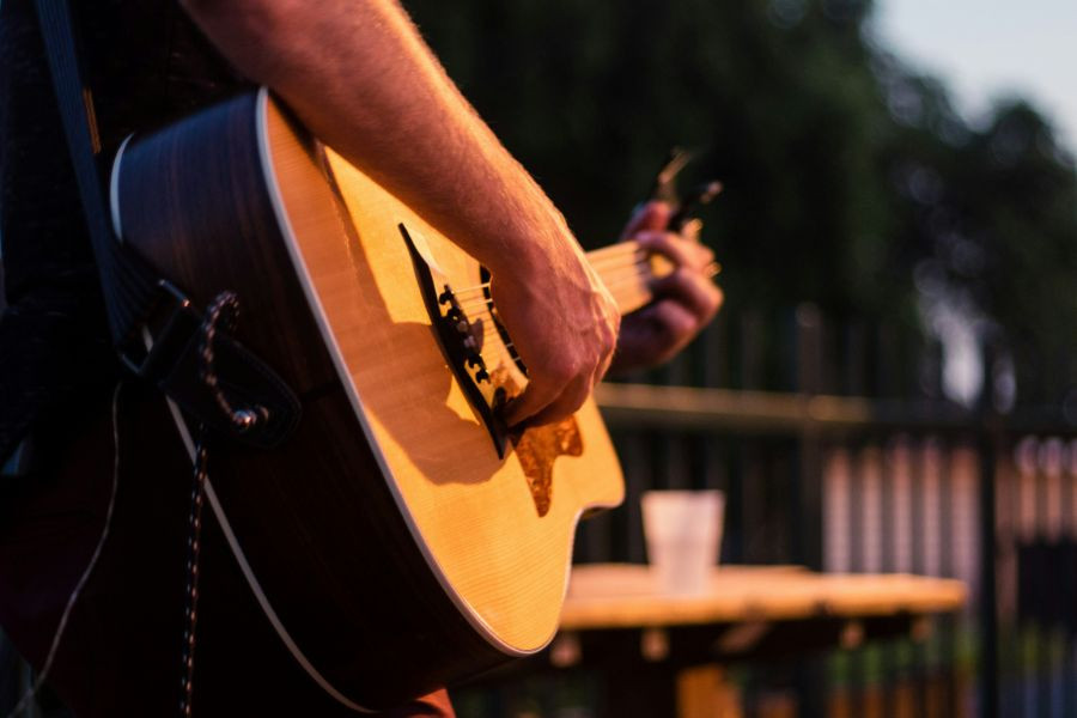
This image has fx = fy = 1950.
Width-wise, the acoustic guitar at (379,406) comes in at 1.2 ft.
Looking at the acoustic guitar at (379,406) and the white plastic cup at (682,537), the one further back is the white plastic cup.
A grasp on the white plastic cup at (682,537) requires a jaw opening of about 0.3 ft.
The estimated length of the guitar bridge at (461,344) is 0.6 ft.
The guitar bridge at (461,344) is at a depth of 4.2 ft.
